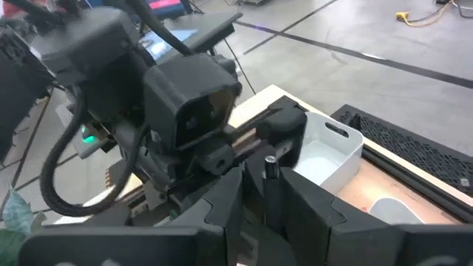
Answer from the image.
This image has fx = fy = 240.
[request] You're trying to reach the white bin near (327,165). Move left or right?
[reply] Right
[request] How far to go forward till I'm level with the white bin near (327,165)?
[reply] 0.340m
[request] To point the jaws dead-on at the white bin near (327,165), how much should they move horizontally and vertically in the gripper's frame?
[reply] Right by 0.172m and down by 0.175m
